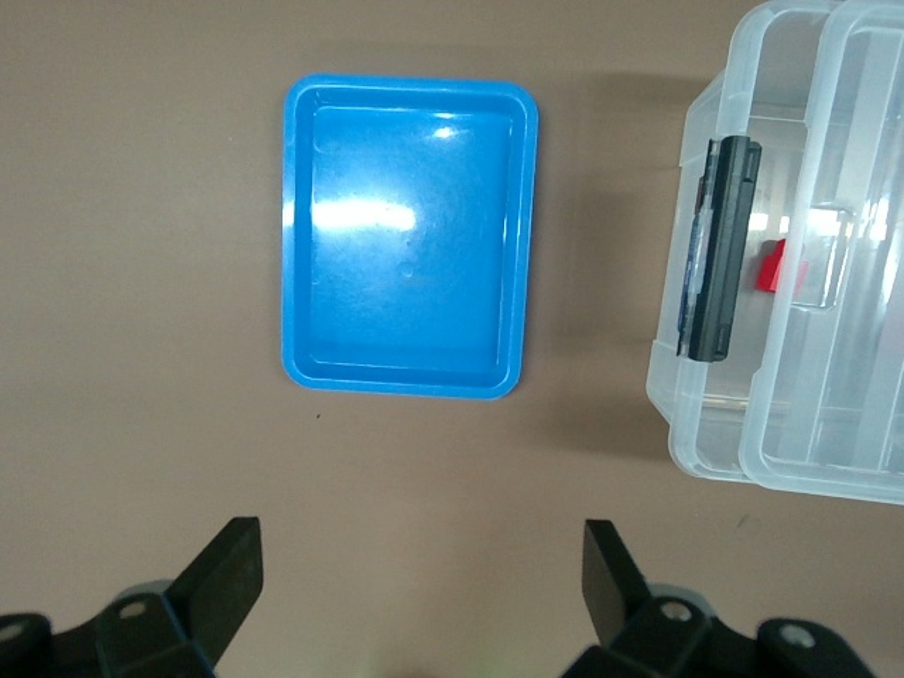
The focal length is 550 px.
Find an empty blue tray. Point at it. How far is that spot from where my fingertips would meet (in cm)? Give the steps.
Where the fingertips would meet: at (422, 552), depth ≈ 16.4 cm
Empty blue tray: at (304, 240), depth ≈ 60.4 cm
Forward = object depth - fingertip depth = 60.4 - 16.4 = 44.0 cm
Right of the fingertips ≈ -15.8 cm
Down from the fingertips ≈ -17.7 cm
Distance = sqrt(forward^2 + right^2 + down^2) = sqrt(44.0^2 + (-15.8)^2 + (-17.7)^2) = 50.0 cm
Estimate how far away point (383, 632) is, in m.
0.689
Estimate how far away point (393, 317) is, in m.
0.624
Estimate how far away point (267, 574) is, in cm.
68.0
